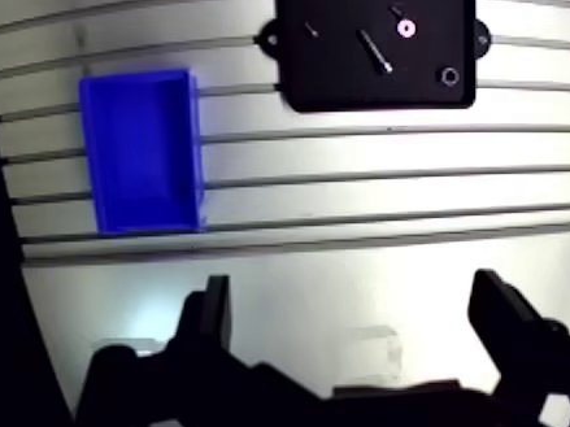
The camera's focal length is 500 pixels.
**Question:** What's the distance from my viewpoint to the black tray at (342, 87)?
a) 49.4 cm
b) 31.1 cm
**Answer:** a)

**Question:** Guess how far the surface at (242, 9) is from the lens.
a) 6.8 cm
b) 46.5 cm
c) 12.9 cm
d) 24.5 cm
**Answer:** b)

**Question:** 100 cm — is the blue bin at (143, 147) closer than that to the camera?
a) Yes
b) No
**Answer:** a)

